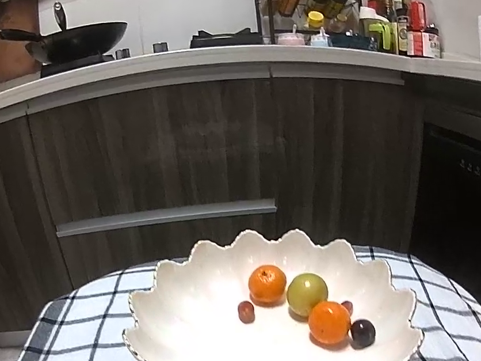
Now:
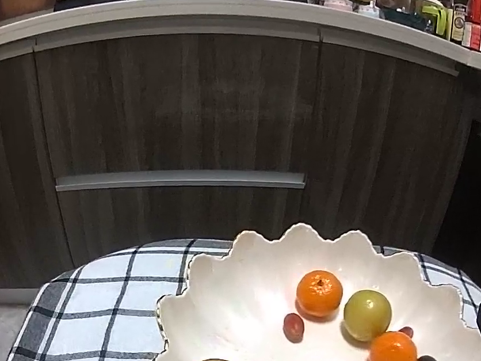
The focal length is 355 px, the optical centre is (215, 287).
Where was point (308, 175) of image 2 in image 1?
[279, 199]
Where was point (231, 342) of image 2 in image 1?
[195, 327]
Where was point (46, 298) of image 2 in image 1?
[50, 311]
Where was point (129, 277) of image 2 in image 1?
[116, 291]
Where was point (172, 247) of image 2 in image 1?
[152, 267]
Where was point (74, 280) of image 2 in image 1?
[72, 297]
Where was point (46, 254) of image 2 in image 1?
[54, 296]
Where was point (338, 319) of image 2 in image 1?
[284, 302]
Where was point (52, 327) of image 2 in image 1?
[55, 331]
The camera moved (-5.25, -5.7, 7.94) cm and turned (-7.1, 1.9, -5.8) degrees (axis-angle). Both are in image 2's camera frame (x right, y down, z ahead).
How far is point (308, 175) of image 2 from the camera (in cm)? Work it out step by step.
Match in image 1: (279, 199)
Lens distortion: too large to triangulate
Estimated depth ≈ 76.9 cm
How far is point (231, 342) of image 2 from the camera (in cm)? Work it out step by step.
Match in image 1: (195, 327)
Lens distortion: small
Corrected for the turn = (195, 327) rotated by (7.1, -1.9, 5.8) degrees = (182, 280)
Parallax in y = 280 - 342 = -62 px
Pixels from centre = 280 - 287 = -7 px
Depth = (focal length × move down - pixels from centre × move ahead) / parallax = (355 × (-5.7) - (-7) × 7.94) / (-62) = (-2023.5 - (-55.58)) / (-62) = -1967.92 / (-62) = 31.7 cm
